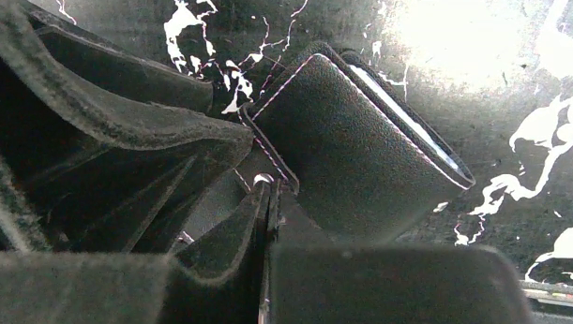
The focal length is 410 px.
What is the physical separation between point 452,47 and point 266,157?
78mm

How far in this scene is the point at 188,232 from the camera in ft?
0.638

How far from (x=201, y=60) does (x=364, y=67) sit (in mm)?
62

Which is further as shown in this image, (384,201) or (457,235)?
(457,235)

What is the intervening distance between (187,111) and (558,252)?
172 mm

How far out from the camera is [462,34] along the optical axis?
0.138m

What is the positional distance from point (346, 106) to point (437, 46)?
0.040 m

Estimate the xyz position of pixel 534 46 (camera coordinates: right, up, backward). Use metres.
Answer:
(0.086, 0.040, -0.137)

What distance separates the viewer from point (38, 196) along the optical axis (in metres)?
0.065

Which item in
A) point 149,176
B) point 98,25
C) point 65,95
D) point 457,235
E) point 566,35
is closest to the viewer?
point 65,95

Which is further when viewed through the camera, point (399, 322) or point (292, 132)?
point (292, 132)

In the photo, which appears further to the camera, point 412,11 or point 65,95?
point 412,11

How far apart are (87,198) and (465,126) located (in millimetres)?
133

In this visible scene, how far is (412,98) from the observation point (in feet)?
0.501

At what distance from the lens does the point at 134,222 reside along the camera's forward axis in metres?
0.099

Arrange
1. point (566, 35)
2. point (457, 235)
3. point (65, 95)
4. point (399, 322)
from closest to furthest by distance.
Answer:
point (399, 322) → point (65, 95) → point (566, 35) → point (457, 235)

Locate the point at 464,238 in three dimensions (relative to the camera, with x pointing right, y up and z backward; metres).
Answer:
(0.080, -0.034, -0.182)

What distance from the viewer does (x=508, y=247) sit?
0.182 m

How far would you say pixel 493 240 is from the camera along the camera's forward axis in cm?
18.1

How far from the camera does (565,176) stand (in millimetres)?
161

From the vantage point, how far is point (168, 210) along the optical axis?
0.122 m

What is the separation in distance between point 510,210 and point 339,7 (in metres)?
0.112

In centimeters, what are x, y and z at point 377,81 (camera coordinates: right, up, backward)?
(3.4, 3.0, -15.0)
